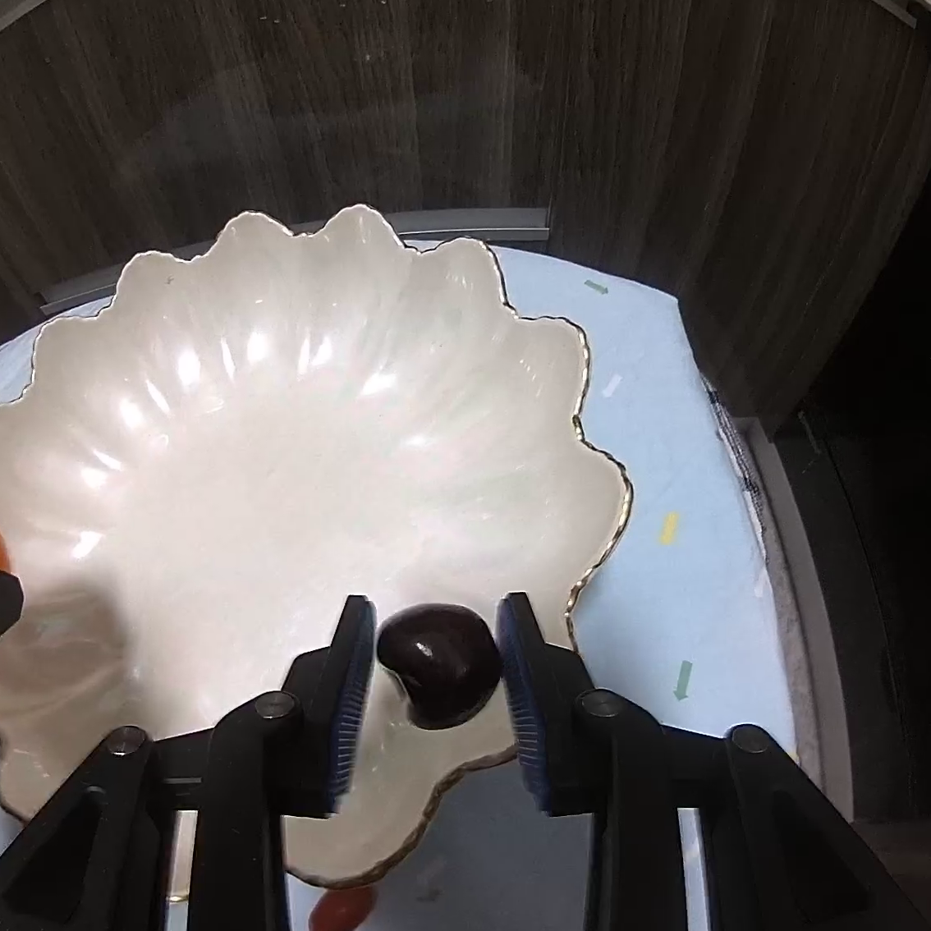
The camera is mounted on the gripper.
The dark cherry seen at [443, 658] has a width of 0.022 m.
Relative to the camera, the white scalloped bowl seen at [284, 424] sits at a depth of 0.241 m.
Comparing how far the light blue cloth seen at [489, 895] and the dark cherry seen at [443, 658] are from the camera, the nearer is the dark cherry.
The direct distance between the dark cherry seen at [443, 658] and the white scalloped bowl seen at [284, 424] works out to 0.172 m.
